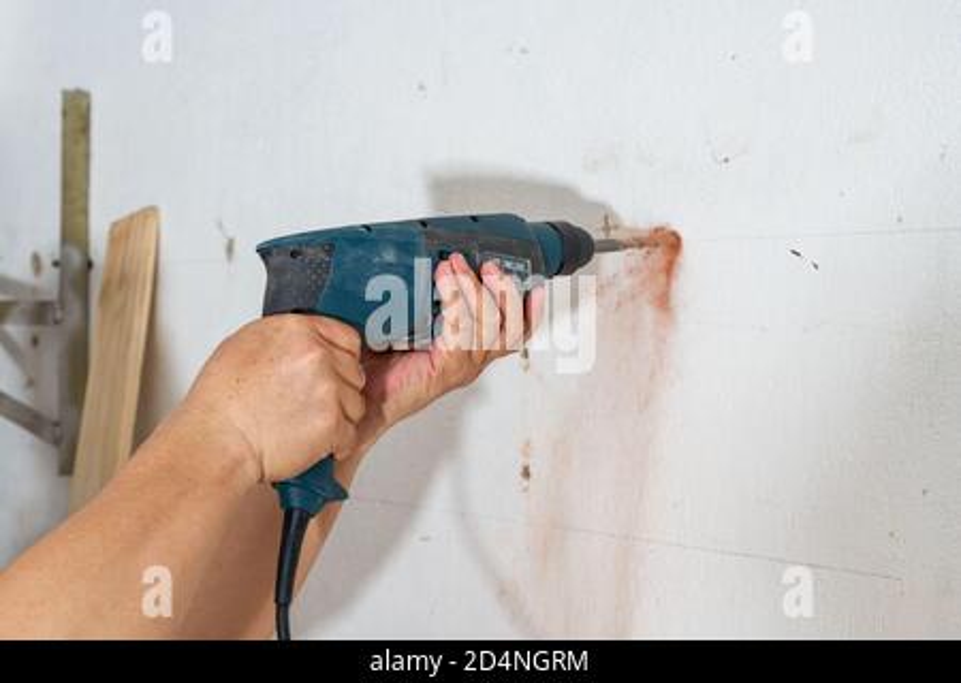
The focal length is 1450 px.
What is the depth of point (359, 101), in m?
1.261
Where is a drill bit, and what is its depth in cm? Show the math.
Location: (639, 242)
Opposite edges: (594, 244), (680, 237)
Span in the image = √((680 − 594)² + (244 − 237)²) = 86 px
Physical span ≈ 6.4 cm
Depth = focal length × physical span ÷ span in the image = 1450 × 6.4 ÷ 86 = 107.9 cm
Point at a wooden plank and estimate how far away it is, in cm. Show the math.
Location: (75, 265)
Opposite edges: (71, 470), (75, 90)
Span in the image = √((75 − 71)² + (470 − 90)²) = 380 px
Physical span ≈ 43.9 cm
Depth = focal length × physical span ÷ span in the image = 1450 × 43.9 ÷ 380 = 167.5 cm
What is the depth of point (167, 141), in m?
1.503
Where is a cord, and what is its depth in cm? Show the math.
Location: (289, 566)
Opposite edges: (278, 639), (295, 509)
Span in the image = √((295 − 278)² + (639 − 509)²) = 131 px
Physical span ≈ 9.1 cm
Depth = focal length × physical span ÷ span in the image = 1450 × 9.1 ÷ 131 = 100.7 cm
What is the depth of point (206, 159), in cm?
144.5
